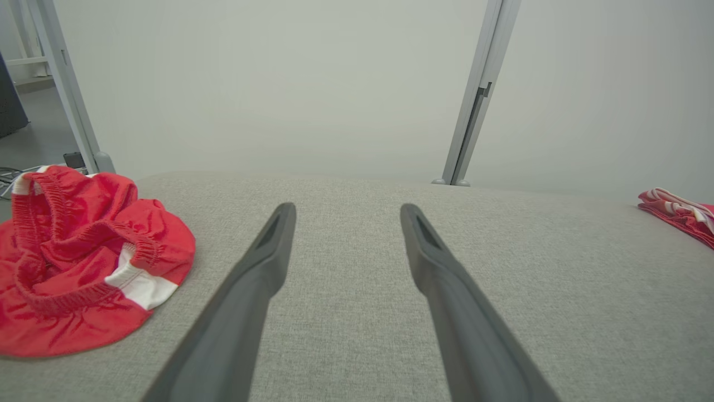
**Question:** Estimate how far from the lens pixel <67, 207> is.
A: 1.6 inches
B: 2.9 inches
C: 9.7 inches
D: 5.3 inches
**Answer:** C

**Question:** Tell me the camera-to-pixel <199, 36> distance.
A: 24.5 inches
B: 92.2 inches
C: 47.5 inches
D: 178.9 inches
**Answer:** A

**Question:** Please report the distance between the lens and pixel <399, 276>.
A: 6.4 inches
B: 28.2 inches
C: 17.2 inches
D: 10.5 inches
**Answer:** D

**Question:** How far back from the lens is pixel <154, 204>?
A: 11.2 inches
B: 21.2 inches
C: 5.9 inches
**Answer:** A

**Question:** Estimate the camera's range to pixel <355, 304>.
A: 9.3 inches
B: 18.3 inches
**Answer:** A

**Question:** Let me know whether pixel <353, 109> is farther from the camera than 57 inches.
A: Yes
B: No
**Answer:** B

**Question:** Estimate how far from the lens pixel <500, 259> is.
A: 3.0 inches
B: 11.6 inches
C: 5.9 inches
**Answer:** B

